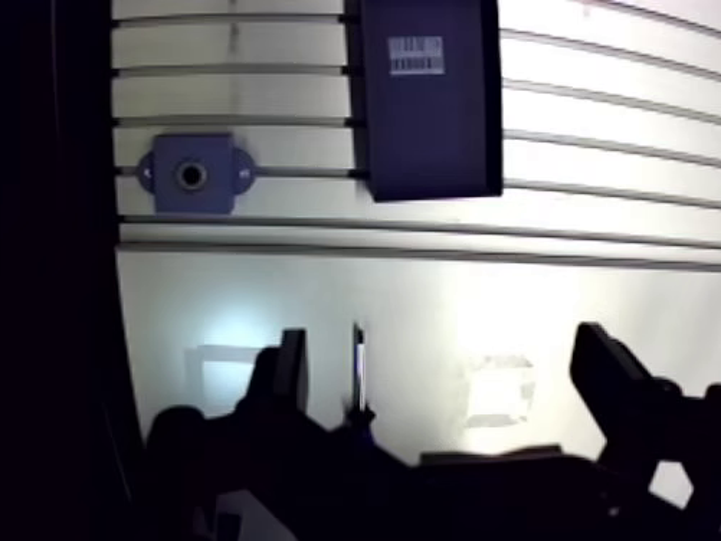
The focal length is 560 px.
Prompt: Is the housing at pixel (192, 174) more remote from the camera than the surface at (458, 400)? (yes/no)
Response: No.

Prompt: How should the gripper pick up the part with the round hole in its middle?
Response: Grip its opposite flat sides.

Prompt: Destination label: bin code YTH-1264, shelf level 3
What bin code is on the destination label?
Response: The bin code is YTH-1264.

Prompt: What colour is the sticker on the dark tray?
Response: The sticker is white with dark printed markings.

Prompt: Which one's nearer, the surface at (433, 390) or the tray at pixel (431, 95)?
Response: tray at pixel (431, 95)

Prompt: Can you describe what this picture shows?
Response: A robot's dark gripper is above a pale surface with grooves across part of it, where a dark tray and a small bluish-purple part with a round hole are lying.

